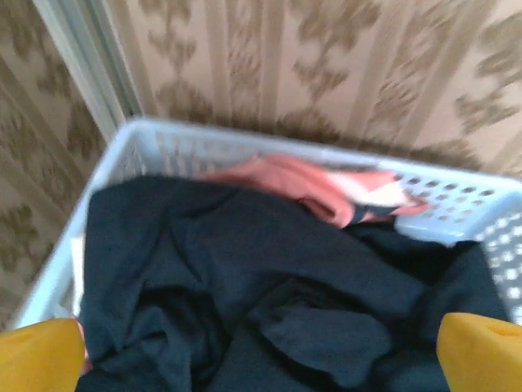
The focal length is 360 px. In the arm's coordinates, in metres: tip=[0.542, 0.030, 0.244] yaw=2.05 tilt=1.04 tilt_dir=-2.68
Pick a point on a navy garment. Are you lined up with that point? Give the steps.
Navy garment: pixel (230, 283)
Going straight down, the gripper lands at: (251, 391)
Error right in the picture: about -0.014 m
Error up in the picture: about 0.065 m
Picture right, in the arm's axes = (cos(yaw), sin(yaw)) = (cos(2.05), sin(2.05)) = (-0.461, 0.887)
Picture up, in the arm's axes = (-sin(yaw), cos(yaw)) = (-0.887, -0.461)
Move = error right * picture right + error up * picture up = -0.014 * (-0.461, 0.887) + 0.065 * (-0.887, -0.461) = (-0.051, -0.042) m
New position = tip + move = (0.542, 0.030) + (-0.051, -0.042) = (0.491, -0.012) m
Distance to move = sqrt((-0.051)^2 + (-0.042)^2) = 0.066 m
Lined up (within 0.02 m)? 0.066 >= 0.02, so no
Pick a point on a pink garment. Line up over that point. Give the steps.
Pink garment: pixel (277, 175)
Going straight down, the gripper lands at: (251, 391)
Error right in the picture: about 0.021 m
Error up in the picture: about 0.156 m
Picture right, in the arm's axes = (cos(yaw), sin(yaw)) = (cos(2.05), sin(2.05)) = (-0.461, 0.887)
Picture up, in the arm's axes = (-sin(yaw), cos(yaw)) = (-0.887, -0.461)
Move = error right * picture right + error up * picture up = 0.021 * (-0.461, 0.887) + 0.156 * (-0.887, -0.461) = (-0.148, -0.053) m
New position = tip + move = (0.542, 0.030) + (-0.148, -0.053) = (0.394, -0.023) m
Distance to move = sqrt((-0.148)^2 + (-0.053)^2) = 0.157 m
Already lined up (within 0.02 m)? 0.157 >= 0.02, so no
